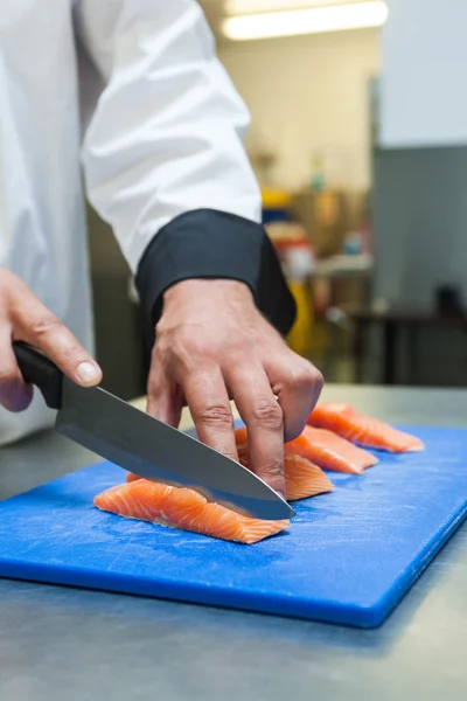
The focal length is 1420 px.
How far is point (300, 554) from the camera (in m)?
0.908
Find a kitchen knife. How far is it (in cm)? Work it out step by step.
Position in the image: (146, 443)
Edges: (18, 363), (288, 518)
Apparent span = √((288 - 18)² + (518 - 363)²) = 311 px
Physical span ≈ 22.5 cm
Depth = focal length · physical span / apparent span = 1420 · 22.5 / 311 = 102.7 cm
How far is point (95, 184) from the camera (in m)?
1.306
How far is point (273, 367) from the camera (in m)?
1.040
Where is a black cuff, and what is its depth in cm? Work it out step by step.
Position in the image: (215, 261)
Edges: (146, 249), (283, 276)
Apparent span = √((283 - 146)² + (276 - 249)²) = 140 px
Physical span ≈ 11.5 cm
Depth = focal length · physical span / apparent span = 1420 · 11.5 / 140 = 116.6 cm
